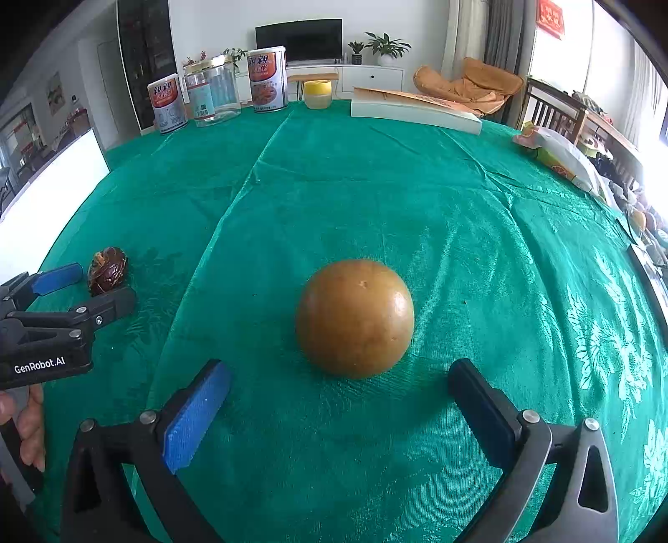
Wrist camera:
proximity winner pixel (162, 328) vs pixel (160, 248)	Pixel (162, 328).
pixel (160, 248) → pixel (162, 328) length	7 cm.
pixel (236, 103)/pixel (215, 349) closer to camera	Pixel (215, 349).
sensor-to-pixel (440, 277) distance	14 cm.
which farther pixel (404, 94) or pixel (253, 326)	Pixel (404, 94).
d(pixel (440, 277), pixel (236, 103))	45 cm.
